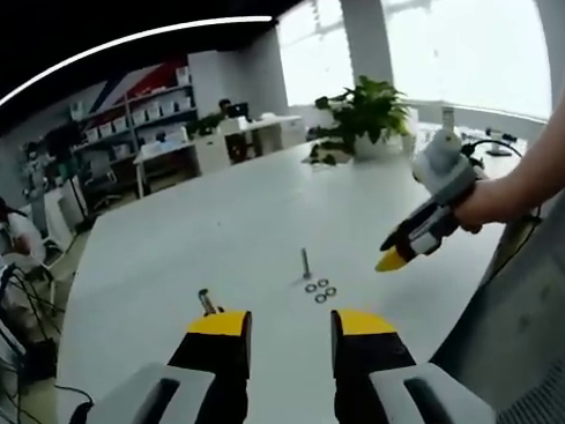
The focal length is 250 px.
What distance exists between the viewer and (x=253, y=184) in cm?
91.3

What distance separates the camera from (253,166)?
1.146 metres

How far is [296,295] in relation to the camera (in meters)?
0.377

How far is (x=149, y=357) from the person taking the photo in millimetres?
284

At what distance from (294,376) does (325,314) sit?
0.353 ft

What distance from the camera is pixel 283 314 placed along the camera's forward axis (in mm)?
345

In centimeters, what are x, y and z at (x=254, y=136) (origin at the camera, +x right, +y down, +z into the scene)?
(-47.0, -126.0, 397.0)

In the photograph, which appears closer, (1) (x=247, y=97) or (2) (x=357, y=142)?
(2) (x=357, y=142)

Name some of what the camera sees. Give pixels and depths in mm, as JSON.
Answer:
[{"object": "potted plant", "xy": [364, 129], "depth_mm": 858}, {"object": "stud", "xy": [305, 265], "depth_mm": 398}]

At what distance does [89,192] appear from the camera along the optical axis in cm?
328.6

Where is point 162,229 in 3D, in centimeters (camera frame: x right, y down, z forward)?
(-36.6, 5.4, 68.1)

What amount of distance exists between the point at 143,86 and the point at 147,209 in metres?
4.738

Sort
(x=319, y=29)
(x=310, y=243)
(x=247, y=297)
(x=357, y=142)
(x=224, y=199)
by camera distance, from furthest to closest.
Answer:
(x=319, y=29) → (x=357, y=142) → (x=224, y=199) → (x=310, y=243) → (x=247, y=297)

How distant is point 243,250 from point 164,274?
184 millimetres

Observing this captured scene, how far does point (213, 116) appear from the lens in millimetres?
3098

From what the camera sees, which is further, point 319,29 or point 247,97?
point 247,97

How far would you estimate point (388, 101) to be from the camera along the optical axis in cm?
85.4

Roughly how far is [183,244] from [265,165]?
0.646 metres
